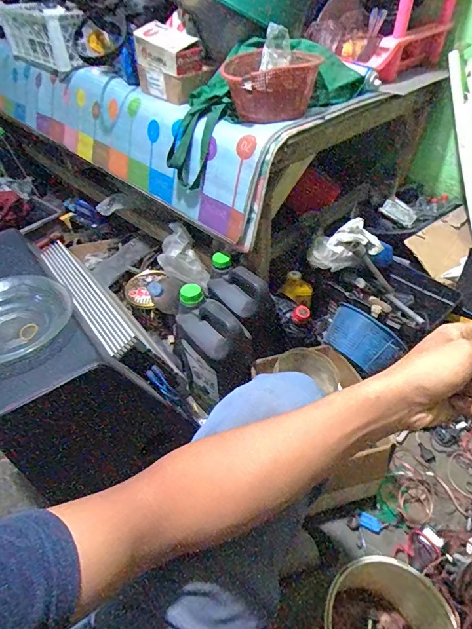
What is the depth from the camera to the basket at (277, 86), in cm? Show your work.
Edges: (219, 71), (318, 71)
True size parallel to the image plane ≈ 22.1 cm
Size in the image = 318 - 219 = 99 px
Focal length ≈ 390 px
Depth = focal length × true size / size in the image = 390 × 22.1 / 99 = 87.1 cm
